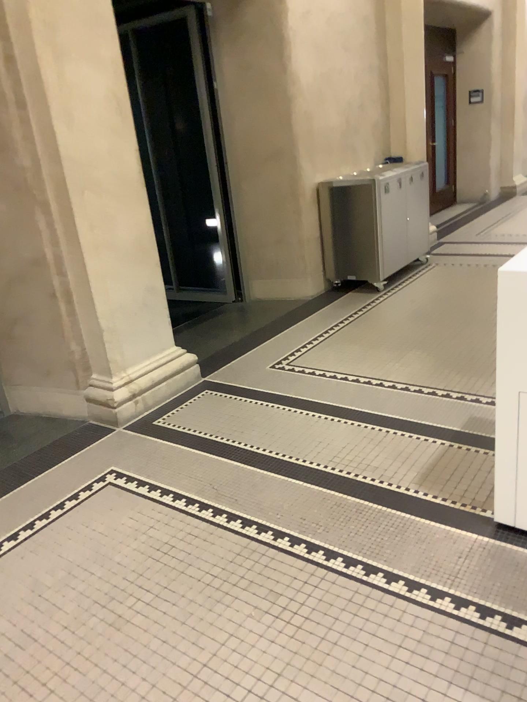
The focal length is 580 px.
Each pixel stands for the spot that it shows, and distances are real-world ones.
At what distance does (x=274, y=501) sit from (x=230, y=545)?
31cm

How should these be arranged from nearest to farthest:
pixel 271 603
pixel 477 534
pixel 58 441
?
pixel 271 603
pixel 477 534
pixel 58 441

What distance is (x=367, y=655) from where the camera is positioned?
5.66 ft

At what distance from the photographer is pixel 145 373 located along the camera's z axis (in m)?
3.57

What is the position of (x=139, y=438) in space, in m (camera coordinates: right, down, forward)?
(-0.67, 0.52, 3.18)

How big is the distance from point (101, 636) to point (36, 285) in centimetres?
204

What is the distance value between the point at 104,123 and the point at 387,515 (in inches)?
96.7

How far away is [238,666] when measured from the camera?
175cm

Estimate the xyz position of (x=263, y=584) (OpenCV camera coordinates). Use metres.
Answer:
(0.00, 0.85, 2.05)

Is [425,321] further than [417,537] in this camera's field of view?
Yes

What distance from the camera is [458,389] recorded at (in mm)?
3215

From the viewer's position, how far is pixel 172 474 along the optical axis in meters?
2.81

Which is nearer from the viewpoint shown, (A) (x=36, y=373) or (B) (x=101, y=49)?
(B) (x=101, y=49)

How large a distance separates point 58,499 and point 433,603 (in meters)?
1.72

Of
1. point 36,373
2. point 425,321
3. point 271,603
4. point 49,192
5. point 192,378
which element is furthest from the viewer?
point 425,321

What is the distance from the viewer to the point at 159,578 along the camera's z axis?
213 cm

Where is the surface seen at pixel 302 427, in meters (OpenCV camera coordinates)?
(0.21, 0.44, 3.06)

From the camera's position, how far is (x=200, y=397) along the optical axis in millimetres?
3566

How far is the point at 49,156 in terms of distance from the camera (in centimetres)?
298

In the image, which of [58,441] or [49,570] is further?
[58,441]

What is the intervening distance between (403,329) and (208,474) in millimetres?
2073

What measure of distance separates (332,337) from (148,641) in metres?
2.75

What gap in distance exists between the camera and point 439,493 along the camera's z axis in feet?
7.86
